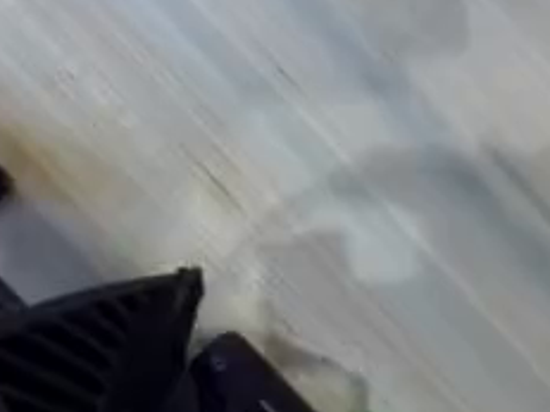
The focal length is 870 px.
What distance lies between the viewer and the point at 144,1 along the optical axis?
1.414 feet

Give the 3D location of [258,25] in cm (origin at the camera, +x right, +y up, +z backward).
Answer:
(-0.7, 8.7, -42.5)

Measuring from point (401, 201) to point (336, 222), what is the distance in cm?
3.4

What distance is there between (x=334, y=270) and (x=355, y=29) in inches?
4.68

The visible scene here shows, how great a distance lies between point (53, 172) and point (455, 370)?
224mm

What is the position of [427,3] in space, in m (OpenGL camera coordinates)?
(0.073, 0.097, -0.413)

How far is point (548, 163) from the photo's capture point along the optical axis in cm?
41.5

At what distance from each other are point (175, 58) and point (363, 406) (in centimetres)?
19.8

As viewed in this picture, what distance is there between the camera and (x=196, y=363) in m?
0.441

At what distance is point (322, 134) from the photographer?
42.8 centimetres

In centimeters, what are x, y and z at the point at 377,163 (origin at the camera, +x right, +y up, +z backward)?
(5.1, 2.1, -42.6)

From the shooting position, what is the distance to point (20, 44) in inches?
17.39

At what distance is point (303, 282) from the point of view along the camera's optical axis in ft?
1.440

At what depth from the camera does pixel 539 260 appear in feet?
1.385

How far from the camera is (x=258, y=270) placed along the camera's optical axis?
1.448ft

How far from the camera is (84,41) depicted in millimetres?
437
